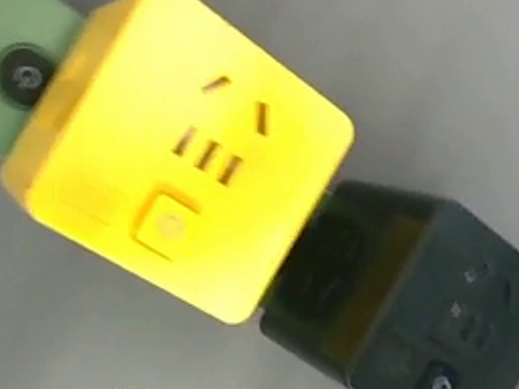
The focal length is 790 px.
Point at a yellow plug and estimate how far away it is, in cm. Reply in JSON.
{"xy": [171, 152], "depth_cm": 17.4}
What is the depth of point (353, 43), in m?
0.282
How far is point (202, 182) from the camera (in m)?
0.178
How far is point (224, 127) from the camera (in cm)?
17.8
